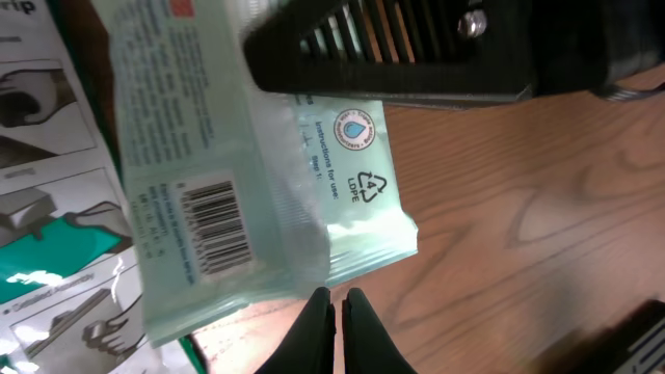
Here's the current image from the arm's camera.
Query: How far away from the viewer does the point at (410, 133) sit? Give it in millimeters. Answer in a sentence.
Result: In camera coordinates, the point at (410, 133) has a depth of 242mm.
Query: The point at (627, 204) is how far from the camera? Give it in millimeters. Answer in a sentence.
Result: Relative to the camera, the point at (627, 204) sits at a depth of 368mm.
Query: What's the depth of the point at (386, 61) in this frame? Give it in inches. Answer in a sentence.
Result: Looking through the camera, the point at (386, 61) is about 3.6in away.
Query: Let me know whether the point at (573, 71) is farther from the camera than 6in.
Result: no
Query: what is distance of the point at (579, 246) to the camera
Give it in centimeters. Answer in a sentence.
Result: The point at (579, 246) appears at a camera distance of 34.0cm.
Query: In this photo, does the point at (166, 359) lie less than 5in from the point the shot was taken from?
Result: no
